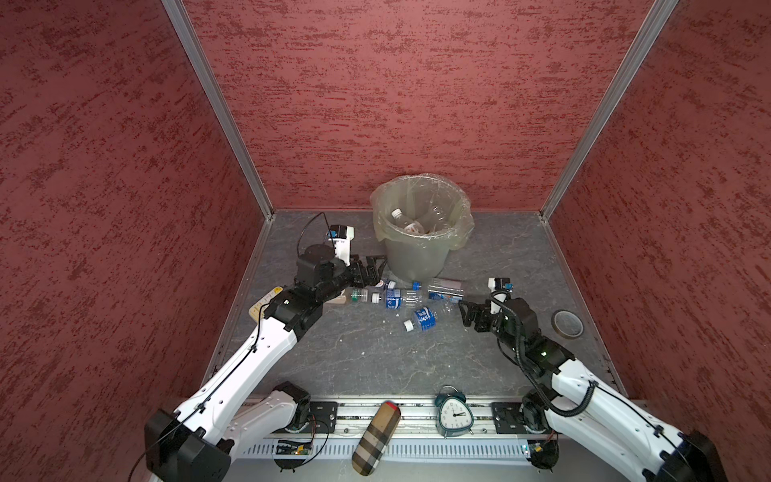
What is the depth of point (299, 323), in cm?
51.7
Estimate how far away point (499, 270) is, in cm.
106.2
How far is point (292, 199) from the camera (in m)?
1.238
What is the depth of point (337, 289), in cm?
61.9
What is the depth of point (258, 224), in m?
1.215
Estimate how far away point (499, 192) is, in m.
1.189
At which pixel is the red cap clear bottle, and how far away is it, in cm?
(435, 218), 96.5 cm
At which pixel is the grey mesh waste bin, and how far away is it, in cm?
(419, 219), 103.0 cm
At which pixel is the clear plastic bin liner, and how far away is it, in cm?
(420, 205), 101.4 cm
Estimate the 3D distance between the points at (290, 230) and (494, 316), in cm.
84.2
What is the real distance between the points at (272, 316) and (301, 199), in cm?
80.6
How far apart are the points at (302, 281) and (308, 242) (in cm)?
61.0
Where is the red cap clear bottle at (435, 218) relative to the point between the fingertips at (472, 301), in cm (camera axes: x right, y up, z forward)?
-8.9, 24.7, 13.0
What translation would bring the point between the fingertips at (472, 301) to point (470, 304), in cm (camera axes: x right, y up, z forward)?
-3.2, 1.3, -9.6
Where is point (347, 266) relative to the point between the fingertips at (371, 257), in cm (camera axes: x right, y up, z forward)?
-4.6, -1.6, -9.6
